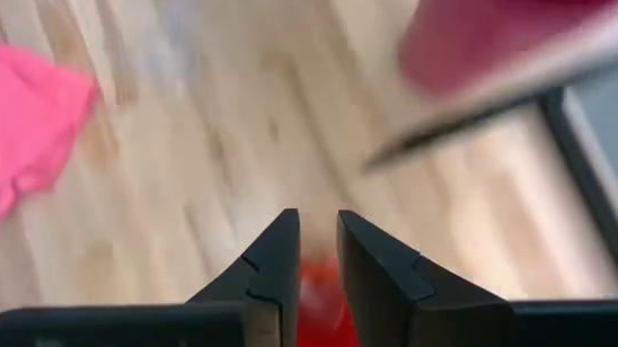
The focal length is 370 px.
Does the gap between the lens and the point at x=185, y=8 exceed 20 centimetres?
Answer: yep
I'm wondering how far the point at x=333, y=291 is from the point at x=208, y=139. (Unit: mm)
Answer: 212 millimetres
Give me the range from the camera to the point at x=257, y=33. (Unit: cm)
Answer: 41.7 centimetres
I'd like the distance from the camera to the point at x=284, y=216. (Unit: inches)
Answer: 3.8 inches
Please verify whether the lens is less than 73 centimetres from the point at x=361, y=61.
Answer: yep
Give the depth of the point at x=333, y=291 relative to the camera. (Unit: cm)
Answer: 37.9 centimetres
